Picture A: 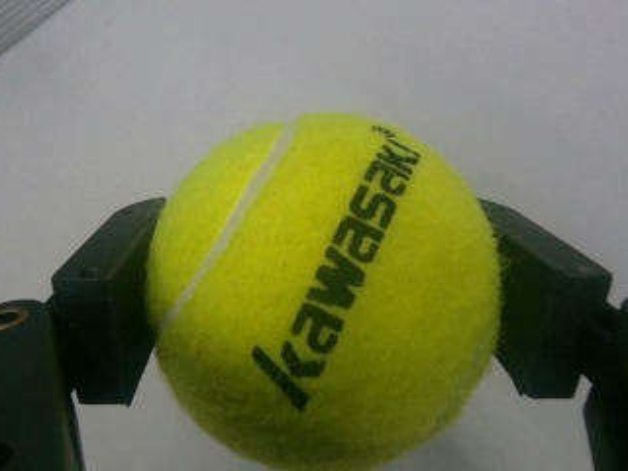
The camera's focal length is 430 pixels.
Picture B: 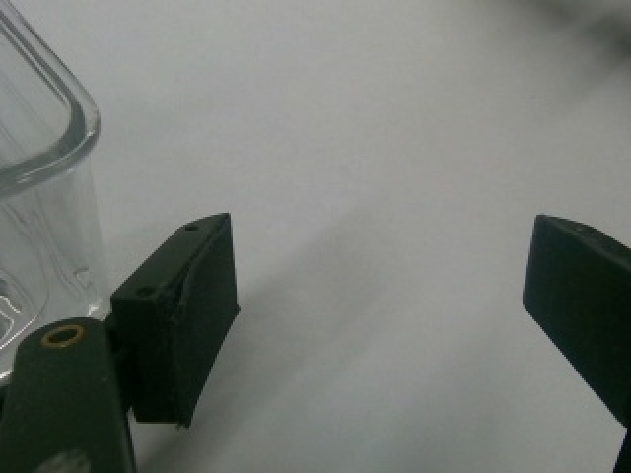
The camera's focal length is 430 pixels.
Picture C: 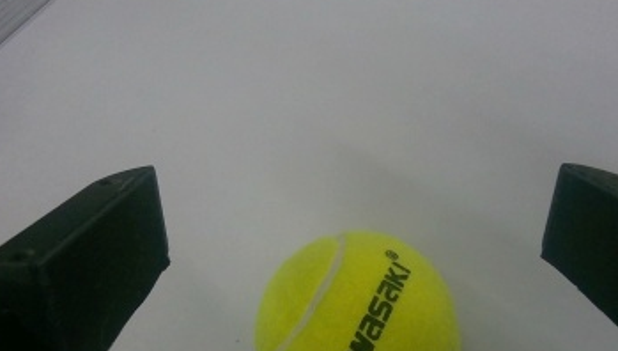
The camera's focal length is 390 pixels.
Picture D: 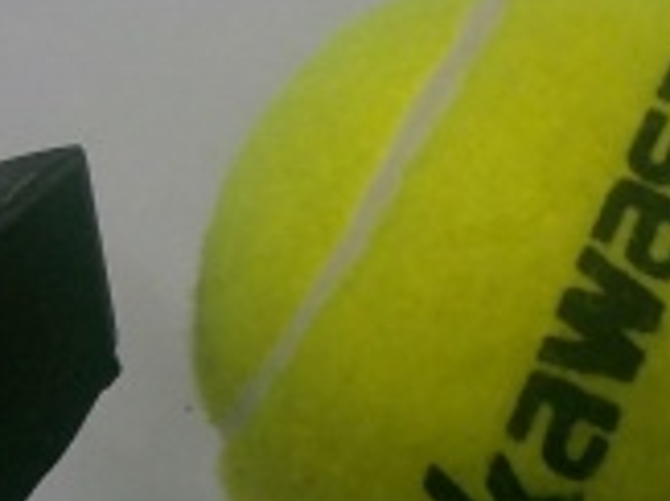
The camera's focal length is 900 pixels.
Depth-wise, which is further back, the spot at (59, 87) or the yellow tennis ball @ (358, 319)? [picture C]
It's the spot at (59, 87).
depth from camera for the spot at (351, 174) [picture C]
I'd estimate 0.190 m.
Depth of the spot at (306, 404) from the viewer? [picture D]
The camera is 0.062 m from the spot at (306, 404).
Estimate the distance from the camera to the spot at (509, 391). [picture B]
Depth: 0.146 m.
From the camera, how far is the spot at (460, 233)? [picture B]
The camera is 0.174 m from the spot at (460, 233).
